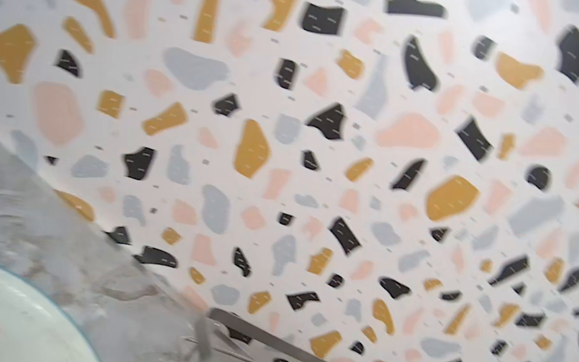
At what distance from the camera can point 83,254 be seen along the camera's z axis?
43.6 cm

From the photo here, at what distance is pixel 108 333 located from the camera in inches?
15.39

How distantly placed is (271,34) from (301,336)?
0.378 metres

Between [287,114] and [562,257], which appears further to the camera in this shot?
[562,257]

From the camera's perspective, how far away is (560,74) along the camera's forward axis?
50.2 cm

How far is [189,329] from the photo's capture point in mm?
495

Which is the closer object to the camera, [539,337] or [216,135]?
[216,135]

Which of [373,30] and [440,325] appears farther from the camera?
[440,325]

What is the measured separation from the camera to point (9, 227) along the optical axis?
1.261 feet

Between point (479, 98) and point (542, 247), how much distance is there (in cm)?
22.7

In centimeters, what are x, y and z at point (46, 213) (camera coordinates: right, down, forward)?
(-24.9, 3.3, 43.4)

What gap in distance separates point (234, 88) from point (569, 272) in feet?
1.691

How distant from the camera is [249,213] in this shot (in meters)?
0.530

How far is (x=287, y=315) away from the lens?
0.588 metres

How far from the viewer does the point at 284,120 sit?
0.494m

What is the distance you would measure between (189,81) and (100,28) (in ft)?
0.307

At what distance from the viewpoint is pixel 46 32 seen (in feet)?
1.456

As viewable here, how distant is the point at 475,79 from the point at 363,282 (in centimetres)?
26.8

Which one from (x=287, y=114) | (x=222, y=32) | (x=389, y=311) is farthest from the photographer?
(x=389, y=311)

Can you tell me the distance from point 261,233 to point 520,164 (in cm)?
32.7

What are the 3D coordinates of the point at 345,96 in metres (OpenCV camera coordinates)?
(0.061, -0.082, 0.492)

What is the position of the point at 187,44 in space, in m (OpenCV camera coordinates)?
(-0.104, -0.125, 0.459)

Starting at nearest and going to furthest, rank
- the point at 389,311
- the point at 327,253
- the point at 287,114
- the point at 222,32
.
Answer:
the point at 222,32 → the point at 287,114 → the point at 327,253 → the point at 389,311
